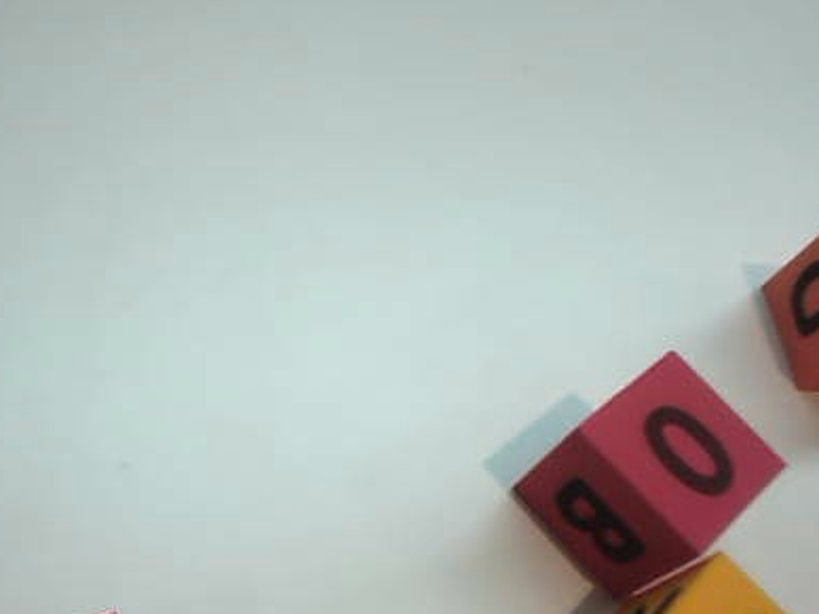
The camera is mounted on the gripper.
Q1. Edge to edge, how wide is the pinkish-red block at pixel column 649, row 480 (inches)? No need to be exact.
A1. 3

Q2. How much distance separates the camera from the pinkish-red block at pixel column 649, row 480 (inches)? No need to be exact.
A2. 11

